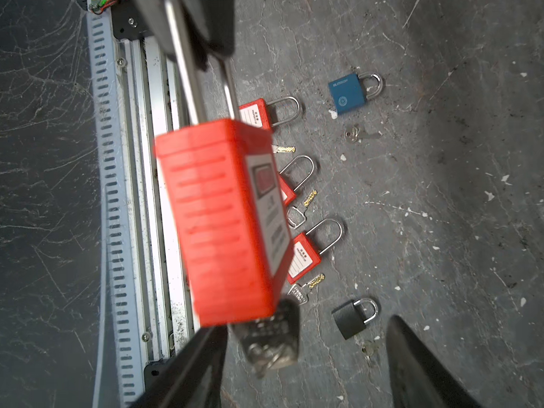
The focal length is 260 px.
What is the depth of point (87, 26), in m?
0.374
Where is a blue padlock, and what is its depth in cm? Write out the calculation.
Pixel: (345, 89)
Edge pixels: (333, 99), (382, 79)
Size in the image = √((382 - 333)² + (99 - 79)²) = 53 px
Actual size ≈ 6.6 cm
Depth = focal length · actual size / size in the image = 260 · 6.6 / 53 = 32.4 cm
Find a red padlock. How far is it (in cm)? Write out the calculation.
Pixel: (307, 260)
Edge pixels: (300, 234), (320, 260)
Size in the image = √((320 - 300)² + (260 - 234)²) = 33 px
Actual size ≈ 3.7 cm
Depth = focal length · actual size / size in the image = 260 · 3.7 / 33 = 29.2 cm
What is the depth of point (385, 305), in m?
0.299
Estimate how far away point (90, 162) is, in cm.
36.2
